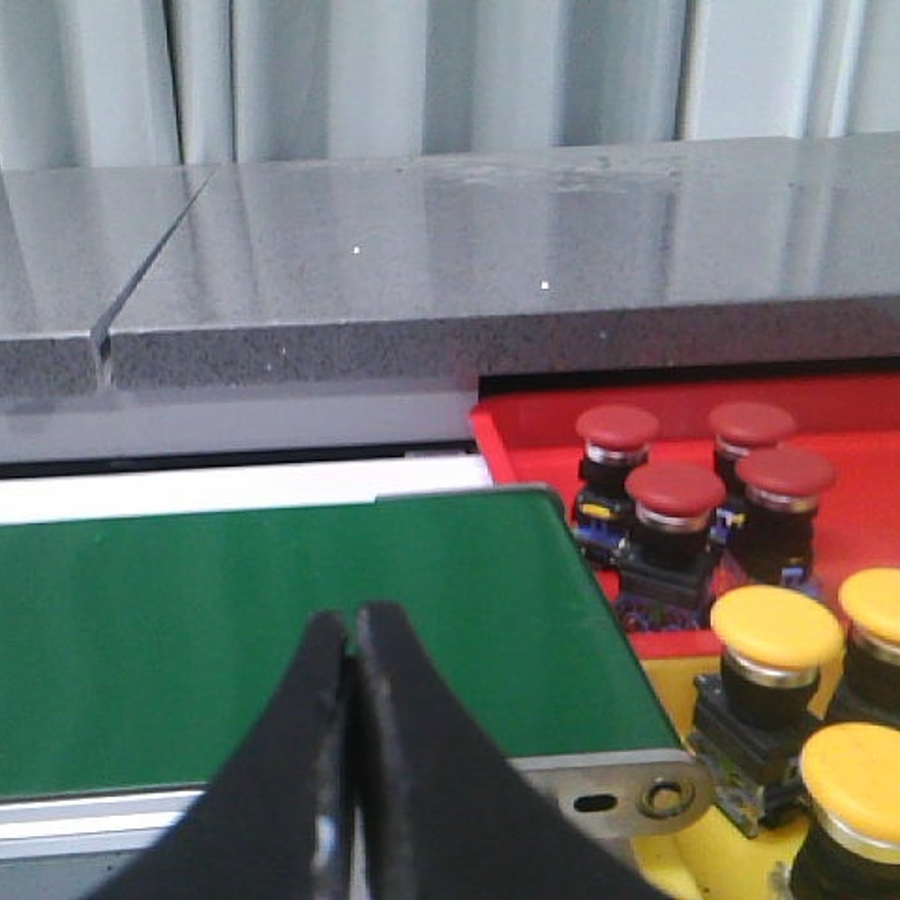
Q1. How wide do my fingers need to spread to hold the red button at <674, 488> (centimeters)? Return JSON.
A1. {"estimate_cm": 3.7}

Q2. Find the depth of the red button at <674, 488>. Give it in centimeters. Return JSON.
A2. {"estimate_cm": 36.3}

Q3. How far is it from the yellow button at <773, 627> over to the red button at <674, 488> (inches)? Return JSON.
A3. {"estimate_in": 3.5}

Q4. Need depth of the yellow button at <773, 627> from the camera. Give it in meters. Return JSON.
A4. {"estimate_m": 0.283}

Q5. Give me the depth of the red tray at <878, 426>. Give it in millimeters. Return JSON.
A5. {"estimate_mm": 563}

